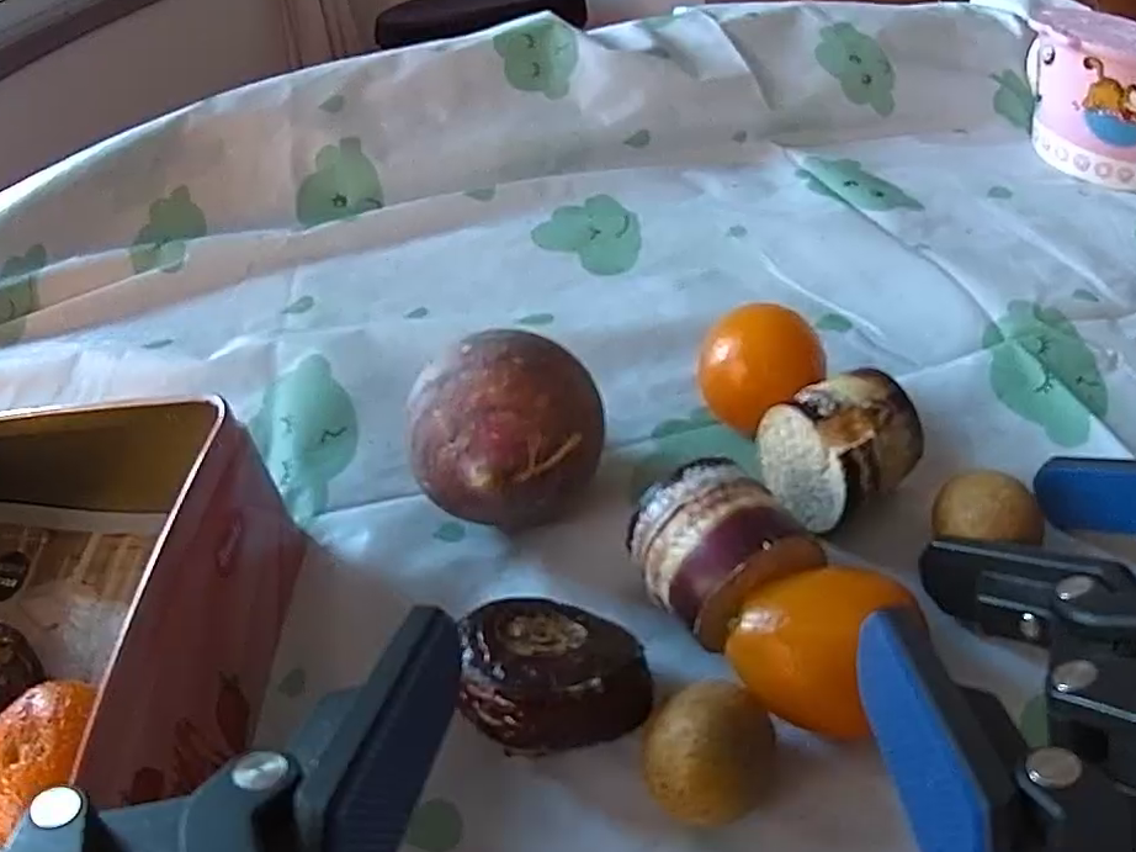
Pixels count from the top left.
The direction from the dark reddish round fruit @ (504,430) to the dark ribbed disc in the image: down or up?
Answer:
Down
Which direction in the image, down or up, should the dark ribbed disc be moved toward the pink tin @ (239,535)?
Answer:
Up
In the picture, would the pink tin @ (239,535) be moved right or left to get to the dark ribbed disc?
Answer:
Right
Going by the photo, to move the pink tin @ (239,535) to where the dark reddish round fruit @ (504,430) is, would you go right or left?
Answer:
Right
width of the dark reddish round fruit @ (504,430) less than 0.11 m? (Y/N)
Answer:
Y
